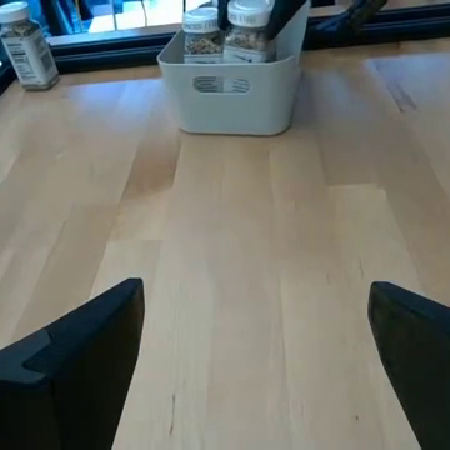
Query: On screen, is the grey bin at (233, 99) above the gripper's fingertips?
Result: yes
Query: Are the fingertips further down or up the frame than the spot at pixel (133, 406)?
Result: up
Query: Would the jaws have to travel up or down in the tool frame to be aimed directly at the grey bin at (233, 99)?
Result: up
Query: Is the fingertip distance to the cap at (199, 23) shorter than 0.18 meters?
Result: no
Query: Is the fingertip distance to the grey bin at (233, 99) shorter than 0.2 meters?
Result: no
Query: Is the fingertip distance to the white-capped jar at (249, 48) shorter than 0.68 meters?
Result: yes
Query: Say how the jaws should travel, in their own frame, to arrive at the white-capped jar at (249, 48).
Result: right by 0.024 meters, then up by 0.085 meters, then forward by 0.301 meters
